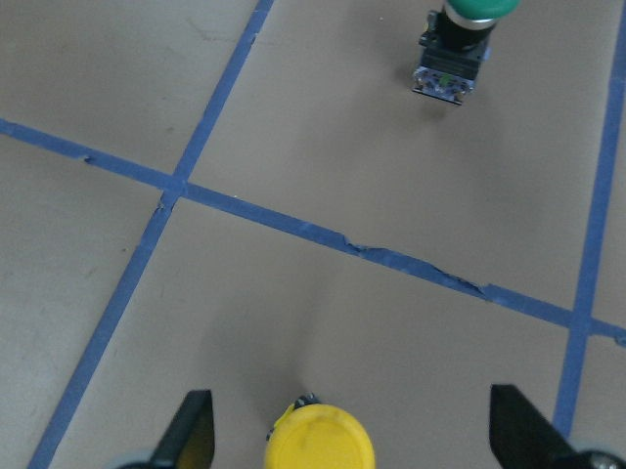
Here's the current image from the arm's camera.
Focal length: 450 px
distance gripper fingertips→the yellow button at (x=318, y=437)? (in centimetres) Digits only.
1.7
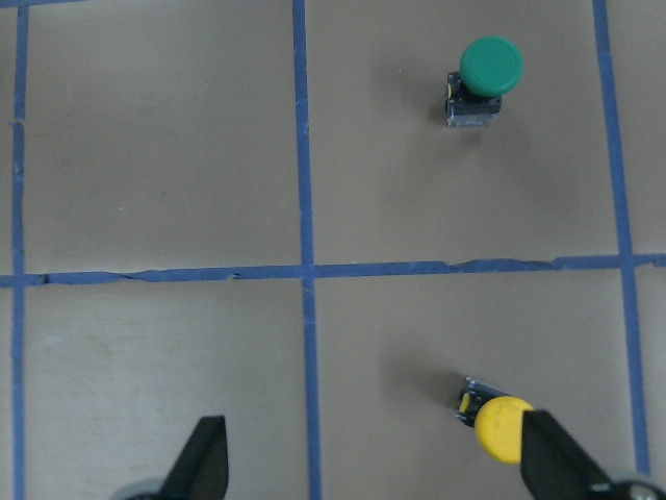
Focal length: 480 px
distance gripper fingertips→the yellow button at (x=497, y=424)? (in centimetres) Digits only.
15.2
